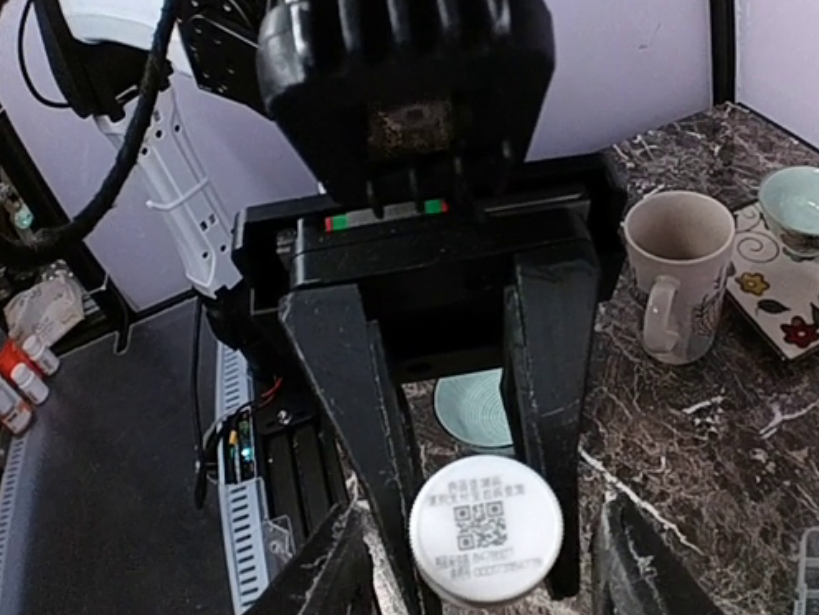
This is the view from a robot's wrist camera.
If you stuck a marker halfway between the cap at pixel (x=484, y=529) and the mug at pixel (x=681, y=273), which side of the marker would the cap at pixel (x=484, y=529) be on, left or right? left
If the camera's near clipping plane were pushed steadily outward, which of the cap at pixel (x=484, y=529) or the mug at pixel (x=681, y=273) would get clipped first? the cap
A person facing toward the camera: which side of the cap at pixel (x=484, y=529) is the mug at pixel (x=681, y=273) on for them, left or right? left
